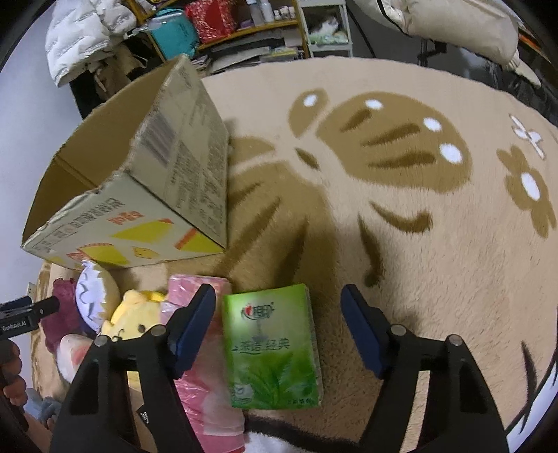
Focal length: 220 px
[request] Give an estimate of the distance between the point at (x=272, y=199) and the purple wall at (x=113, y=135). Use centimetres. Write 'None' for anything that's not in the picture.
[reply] None
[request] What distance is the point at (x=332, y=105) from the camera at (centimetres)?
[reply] Depth: 21.1 cm.
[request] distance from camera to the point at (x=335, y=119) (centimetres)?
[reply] It's 19.9 cm away.
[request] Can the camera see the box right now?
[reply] yep
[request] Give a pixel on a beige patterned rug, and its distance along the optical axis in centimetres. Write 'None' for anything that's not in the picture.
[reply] (x=418, y=244), 13.0 cm
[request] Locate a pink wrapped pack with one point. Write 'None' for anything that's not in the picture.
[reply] (x=206, y=387)
